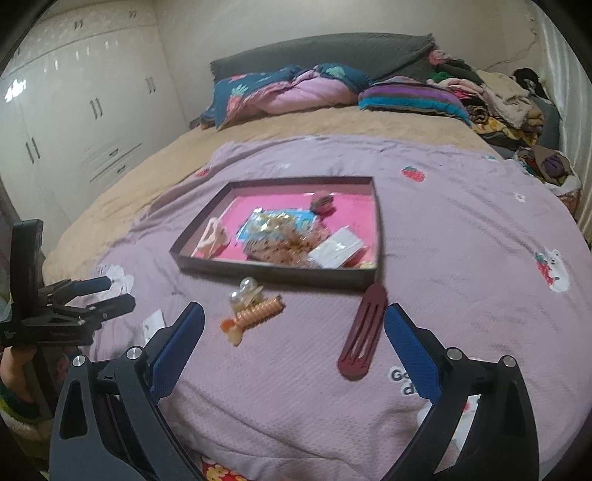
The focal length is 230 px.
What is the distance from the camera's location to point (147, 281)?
335 mm

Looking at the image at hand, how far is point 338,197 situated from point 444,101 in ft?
3.360

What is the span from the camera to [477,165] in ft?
1.425

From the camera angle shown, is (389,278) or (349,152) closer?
(389,278)

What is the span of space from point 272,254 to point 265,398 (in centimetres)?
17.2

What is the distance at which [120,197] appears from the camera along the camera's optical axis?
76.7 cm

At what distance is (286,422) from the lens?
16.1 cm

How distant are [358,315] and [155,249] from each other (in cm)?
39.1

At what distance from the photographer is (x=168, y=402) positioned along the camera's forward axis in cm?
18.6

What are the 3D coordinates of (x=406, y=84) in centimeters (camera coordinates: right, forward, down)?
(60.0, 88.2, -84.7)

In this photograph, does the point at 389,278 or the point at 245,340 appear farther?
the point at 389,278

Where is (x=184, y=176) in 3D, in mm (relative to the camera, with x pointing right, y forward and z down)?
(-389, 716, -237)

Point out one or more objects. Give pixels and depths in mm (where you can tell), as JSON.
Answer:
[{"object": "maroon barrette", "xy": [364, 333], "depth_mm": 215}, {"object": "orange spiral hair tie", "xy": [255, 314]}, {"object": "box", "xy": [281, 272], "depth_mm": 268}, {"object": "blanket", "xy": [462, 229], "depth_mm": 289}]

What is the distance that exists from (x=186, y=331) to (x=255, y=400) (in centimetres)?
14.7

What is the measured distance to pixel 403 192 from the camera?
0.391m

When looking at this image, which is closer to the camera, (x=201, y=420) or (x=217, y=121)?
(x=201, y=420)

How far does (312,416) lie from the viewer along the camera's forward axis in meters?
0.163

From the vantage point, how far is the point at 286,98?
1.133 m
